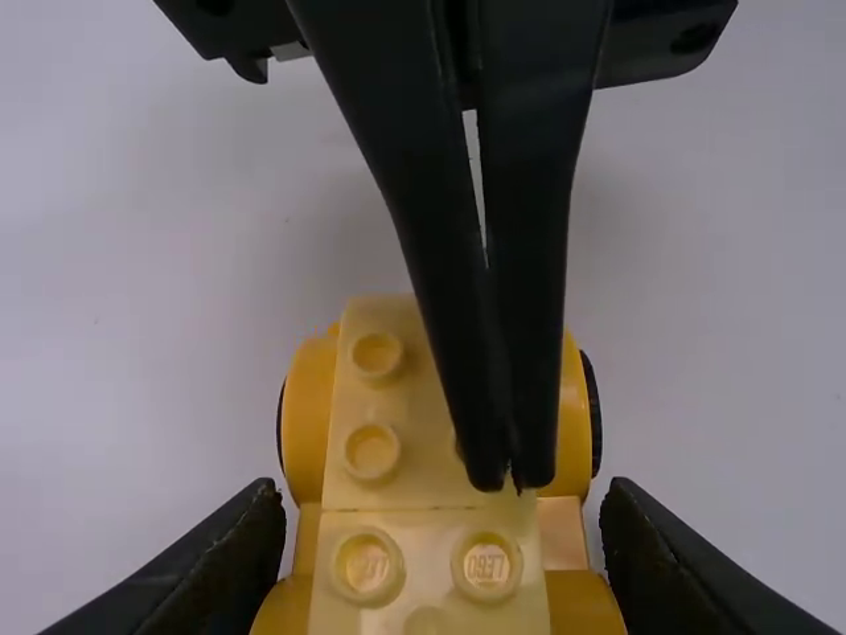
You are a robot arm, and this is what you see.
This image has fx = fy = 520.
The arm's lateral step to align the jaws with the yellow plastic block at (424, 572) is 0.002 m to the left.
